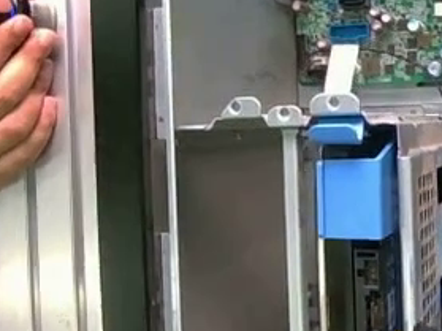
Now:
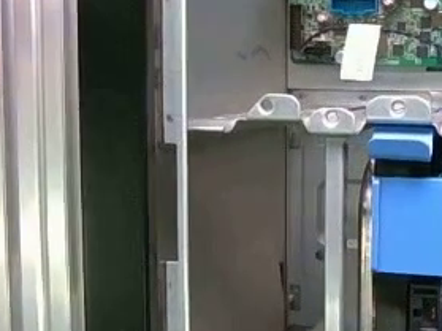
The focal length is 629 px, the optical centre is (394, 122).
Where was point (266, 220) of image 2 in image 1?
[279, 223]
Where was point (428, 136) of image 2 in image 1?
[358, 124]
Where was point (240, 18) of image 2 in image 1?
[245, 46]
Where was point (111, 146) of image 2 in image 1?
[117, 142]
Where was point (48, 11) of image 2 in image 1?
hidden
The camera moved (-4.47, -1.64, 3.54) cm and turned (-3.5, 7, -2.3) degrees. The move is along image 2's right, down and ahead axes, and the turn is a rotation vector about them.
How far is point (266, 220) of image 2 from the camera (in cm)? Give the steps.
In image 1: (279, 223)
Lens distortion: small
With the camera's turn undone = (279, 223) rotated by (3.5, -7, 2.3) degrees = (195, 180)
Shift in x = 195 - 266 = -71 px
Pixels from centre = 195 - 394 = -199 px
Depth = (focal length * move right - pixels from centre * move ahead) / shift = (629 * (-4.47) - (-199) * 3.54) / (-71) = (-2811.63 - (-704.46)) / (-71) = -2107.17 / (-71) = 29.7 cm
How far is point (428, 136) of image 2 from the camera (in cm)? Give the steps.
In image 1: (358, 124)
Lens distortion: small
With the camera's turn undone = (358, 124) rotated by (3.5, -7, 2.3) degrees = (281, 82)
Shift in x = 281 - 428 = -147 px
Pixels from centre = 281 - 394 = -113 px
Depth = (focal length * move right - pixels from centre * move ahead) / shift = (629 * (-4.47) - (-113) * 3.54) / (-147) = (-2811.63 - (-400.02)) / (-147) = -2411.61 / (-147) = 16.4 cm
